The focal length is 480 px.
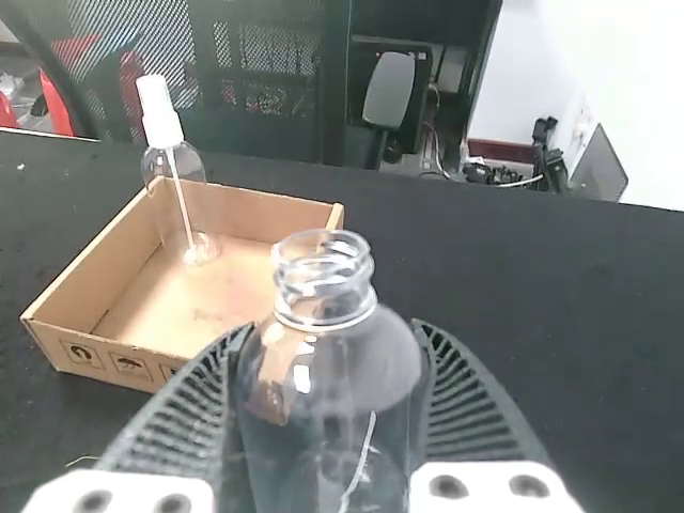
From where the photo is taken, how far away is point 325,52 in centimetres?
60.9

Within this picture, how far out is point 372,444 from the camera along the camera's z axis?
0.324 feet

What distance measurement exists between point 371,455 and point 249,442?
0.083 ft

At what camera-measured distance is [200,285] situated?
0.364 meters

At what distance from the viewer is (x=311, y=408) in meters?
0.097

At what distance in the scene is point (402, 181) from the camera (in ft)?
1.496

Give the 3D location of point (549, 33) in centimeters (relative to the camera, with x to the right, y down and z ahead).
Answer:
(53.5, -54.4, 121.5)

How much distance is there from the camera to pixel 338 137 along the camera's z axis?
0.708 metres

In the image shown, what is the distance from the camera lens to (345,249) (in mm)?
102

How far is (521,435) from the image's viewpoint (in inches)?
3.38

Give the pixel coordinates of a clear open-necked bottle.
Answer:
(325, 363)

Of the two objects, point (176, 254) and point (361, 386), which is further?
point (176, 254)

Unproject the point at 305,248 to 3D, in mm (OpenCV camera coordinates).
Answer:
(-7, -1, 105)

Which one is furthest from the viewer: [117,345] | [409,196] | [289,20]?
[289,20]

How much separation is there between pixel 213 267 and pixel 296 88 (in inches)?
14.36

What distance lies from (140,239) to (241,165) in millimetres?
144

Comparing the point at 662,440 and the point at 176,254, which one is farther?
the point at 176,254
